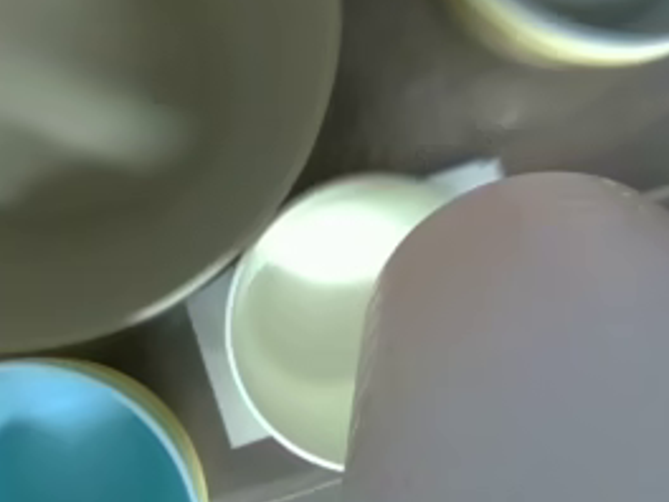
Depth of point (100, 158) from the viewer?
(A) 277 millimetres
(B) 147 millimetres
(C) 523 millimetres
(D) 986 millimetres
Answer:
A
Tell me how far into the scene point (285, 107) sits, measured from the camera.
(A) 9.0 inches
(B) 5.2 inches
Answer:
A
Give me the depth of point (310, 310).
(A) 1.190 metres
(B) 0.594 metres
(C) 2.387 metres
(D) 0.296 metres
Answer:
D
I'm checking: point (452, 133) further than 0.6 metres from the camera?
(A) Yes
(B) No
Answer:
B
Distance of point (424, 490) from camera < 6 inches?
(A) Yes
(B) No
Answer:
A
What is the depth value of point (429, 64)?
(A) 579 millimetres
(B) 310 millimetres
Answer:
B
